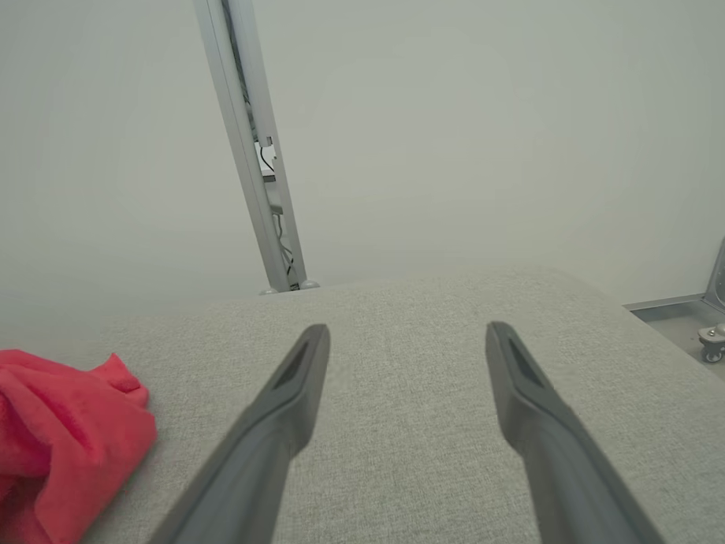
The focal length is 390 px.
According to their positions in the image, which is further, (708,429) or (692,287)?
(692,287)

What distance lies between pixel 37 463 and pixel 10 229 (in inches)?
25.39

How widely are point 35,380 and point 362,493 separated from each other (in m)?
0.17

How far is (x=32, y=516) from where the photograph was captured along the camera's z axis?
0.18 metres

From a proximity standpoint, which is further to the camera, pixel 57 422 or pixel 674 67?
pixel 674 67

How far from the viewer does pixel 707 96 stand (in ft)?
2.16

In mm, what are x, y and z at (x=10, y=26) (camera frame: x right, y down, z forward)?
(-471, -329, 562)

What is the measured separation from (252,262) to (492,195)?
18.09 inches

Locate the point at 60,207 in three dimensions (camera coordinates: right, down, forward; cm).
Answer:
(-47.6, -10.0, 65.9)

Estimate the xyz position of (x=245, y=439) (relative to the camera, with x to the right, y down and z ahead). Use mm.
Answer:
(-21, 30, 70)

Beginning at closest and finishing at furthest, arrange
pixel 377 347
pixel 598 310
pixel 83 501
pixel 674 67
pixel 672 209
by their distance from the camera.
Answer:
1. pixel 83 501
2. pixel 377 347
3. pixel 598 310
4. pixel 674 67
5. pixel 672 209

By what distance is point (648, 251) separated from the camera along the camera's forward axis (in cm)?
78.1

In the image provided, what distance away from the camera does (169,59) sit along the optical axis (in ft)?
1.96

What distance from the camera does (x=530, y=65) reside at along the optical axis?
24.82 inches

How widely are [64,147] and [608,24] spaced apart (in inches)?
34.31

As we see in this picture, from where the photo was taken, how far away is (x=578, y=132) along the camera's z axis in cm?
67.5

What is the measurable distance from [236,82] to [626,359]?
2.062ft

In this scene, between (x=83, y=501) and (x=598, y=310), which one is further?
(x=598, y=310)

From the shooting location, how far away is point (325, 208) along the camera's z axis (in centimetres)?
70.8

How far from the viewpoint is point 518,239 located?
75.2 centimetres

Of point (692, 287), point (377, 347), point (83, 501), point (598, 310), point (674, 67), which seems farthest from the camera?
point (692, 287)

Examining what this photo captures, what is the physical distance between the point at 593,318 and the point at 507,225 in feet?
1.42

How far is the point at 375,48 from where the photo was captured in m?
0.61
